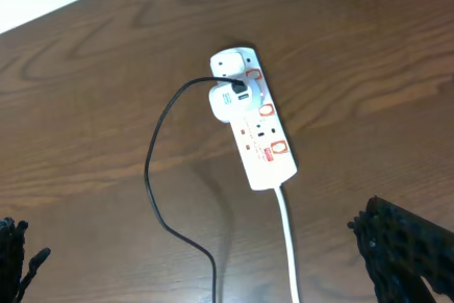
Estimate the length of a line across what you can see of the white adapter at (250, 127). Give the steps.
Real size ≈ 20.9 cm
Edge pixels: (222, 50), (273, 188)
Size in the image = √((273 - 222)² + (188 - 50)²) = 147 px
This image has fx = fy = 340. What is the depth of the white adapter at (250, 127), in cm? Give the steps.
Distance from the camera = focal length · real size / size in the image = 340 · 20.9 / 147 = 48.3 cm
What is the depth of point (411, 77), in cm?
44.8
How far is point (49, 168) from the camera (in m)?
0.579
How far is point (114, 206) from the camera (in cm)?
53.1
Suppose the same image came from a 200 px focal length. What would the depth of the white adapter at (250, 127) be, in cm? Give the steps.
Distance from the camera = focal length · real size / size in the image = 200 · 20.9 / 147 = 28.4 cm
